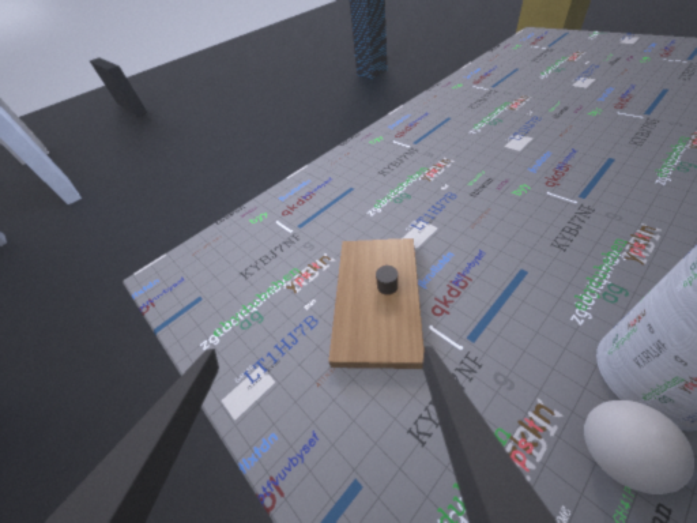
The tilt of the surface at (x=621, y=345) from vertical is 0 degrees.
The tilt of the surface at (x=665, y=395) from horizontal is 90 degrees.
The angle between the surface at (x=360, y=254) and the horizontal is 0 degrees.
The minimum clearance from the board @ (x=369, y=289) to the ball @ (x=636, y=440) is 9 centimetres.
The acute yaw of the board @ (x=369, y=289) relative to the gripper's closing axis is 85 degrees.
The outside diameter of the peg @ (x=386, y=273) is 2 centimetres.
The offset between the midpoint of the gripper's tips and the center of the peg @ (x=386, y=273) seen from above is 12 centimetres.
